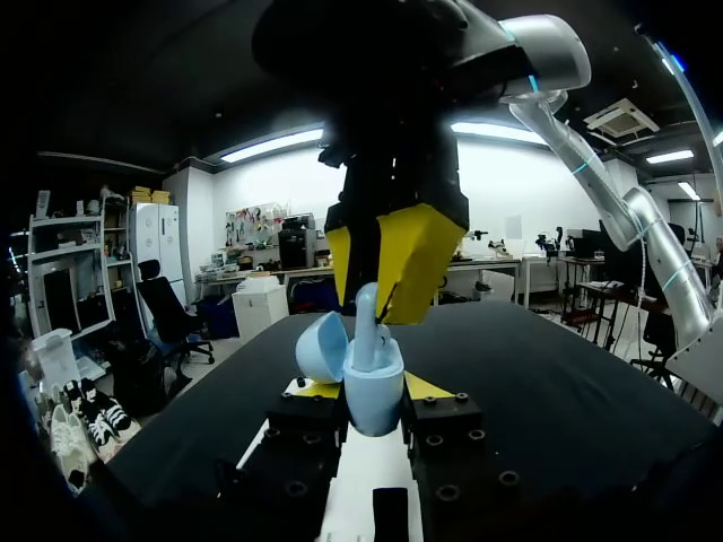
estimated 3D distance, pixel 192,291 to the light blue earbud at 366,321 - 369.4 cm
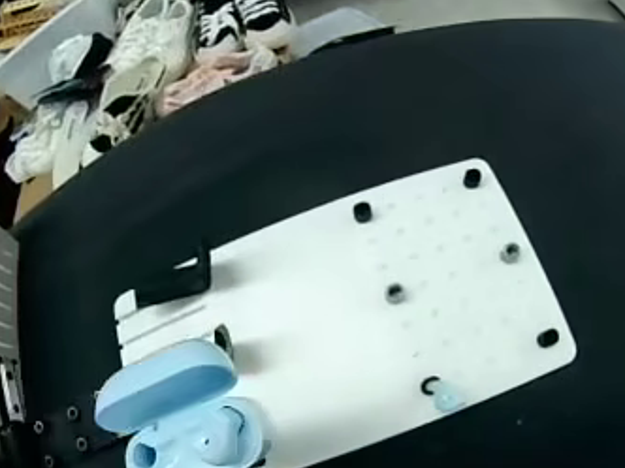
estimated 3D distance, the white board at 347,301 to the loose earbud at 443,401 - 8.5 cm
